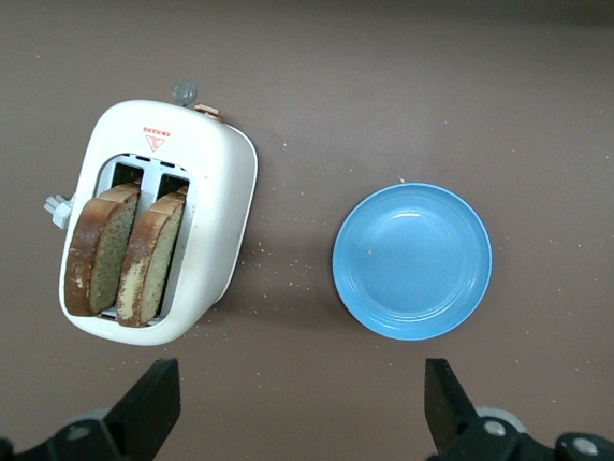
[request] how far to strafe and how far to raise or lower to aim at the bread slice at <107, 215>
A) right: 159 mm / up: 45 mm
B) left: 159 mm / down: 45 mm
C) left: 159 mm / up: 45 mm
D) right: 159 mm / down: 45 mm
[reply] C
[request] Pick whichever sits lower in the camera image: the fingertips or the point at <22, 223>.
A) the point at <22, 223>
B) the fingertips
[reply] B
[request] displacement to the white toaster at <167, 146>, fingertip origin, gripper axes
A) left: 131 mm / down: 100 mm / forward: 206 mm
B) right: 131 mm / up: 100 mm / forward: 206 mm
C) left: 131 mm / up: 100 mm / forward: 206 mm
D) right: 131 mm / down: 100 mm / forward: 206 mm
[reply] C
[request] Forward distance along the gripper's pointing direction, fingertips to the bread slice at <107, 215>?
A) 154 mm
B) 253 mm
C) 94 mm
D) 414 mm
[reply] A
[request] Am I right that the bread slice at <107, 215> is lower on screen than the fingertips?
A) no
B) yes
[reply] A
